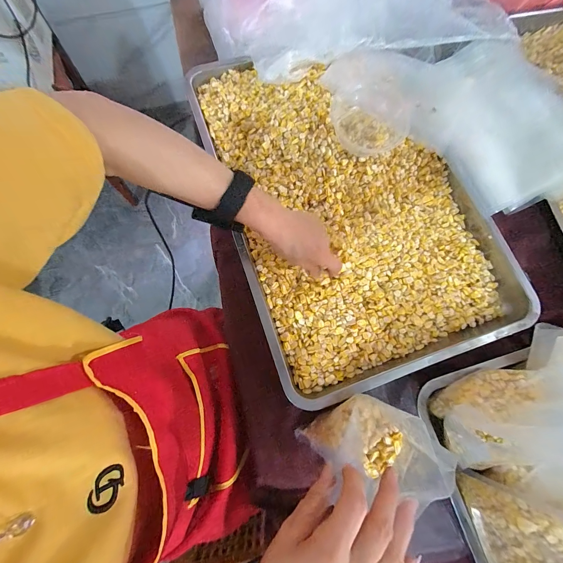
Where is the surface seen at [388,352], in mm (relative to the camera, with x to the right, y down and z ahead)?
(156, 104, 400)

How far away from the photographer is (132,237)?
1.163 meters

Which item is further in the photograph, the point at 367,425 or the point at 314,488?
the point at 367,425

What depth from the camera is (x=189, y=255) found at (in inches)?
45.08

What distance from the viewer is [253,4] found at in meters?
0.465

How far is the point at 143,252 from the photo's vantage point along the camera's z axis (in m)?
1.118

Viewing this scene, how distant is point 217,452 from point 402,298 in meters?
0.364

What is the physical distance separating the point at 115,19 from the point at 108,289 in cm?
94.9

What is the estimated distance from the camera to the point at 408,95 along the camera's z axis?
0.464 m

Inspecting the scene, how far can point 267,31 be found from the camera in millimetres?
472

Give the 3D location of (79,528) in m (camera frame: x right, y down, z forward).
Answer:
(-0.136, 0.166, 0.185)

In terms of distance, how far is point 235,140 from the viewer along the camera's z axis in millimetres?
464

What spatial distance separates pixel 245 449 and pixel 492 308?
0.438 meters

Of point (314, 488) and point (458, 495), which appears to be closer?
point (314, 488)

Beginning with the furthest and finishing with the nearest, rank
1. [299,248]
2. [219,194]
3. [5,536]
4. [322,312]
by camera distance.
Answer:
[322,312], [299,248], [219,194], [5,536]

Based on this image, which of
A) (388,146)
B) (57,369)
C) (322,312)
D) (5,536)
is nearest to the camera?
(5,536)

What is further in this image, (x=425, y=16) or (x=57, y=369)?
(x=425, y=16)

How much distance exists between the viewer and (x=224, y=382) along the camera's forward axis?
1.495 ft

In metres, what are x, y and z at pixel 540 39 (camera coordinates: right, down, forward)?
(0.526, -0.493, 0.561)

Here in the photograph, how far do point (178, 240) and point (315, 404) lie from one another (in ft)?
3.240

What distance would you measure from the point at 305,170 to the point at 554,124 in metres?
0.438

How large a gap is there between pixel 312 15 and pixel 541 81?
0.421 meters

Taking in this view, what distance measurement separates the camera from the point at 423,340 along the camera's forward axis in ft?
1.352
